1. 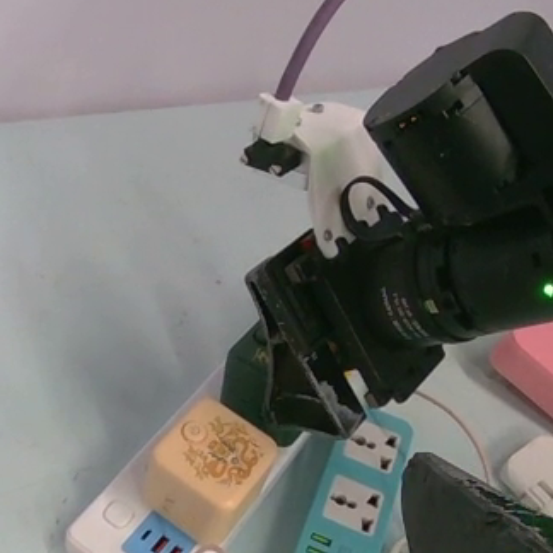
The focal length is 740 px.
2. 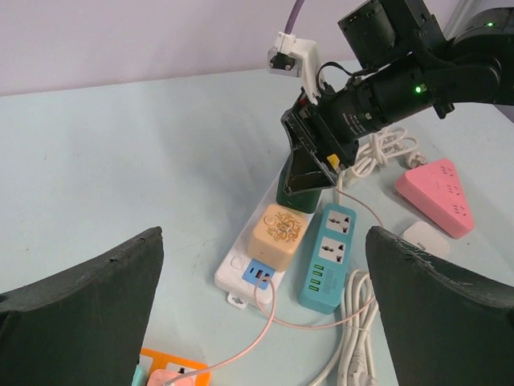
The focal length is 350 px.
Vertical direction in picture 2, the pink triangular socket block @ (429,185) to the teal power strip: down.
